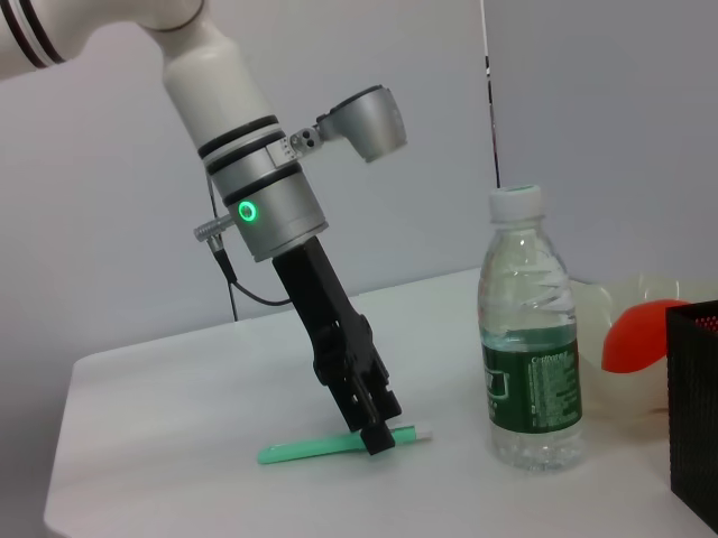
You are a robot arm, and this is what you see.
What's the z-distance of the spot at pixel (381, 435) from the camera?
17.5 inches
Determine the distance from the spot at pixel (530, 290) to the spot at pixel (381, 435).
5.3 inches
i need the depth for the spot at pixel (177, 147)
32.9 inches
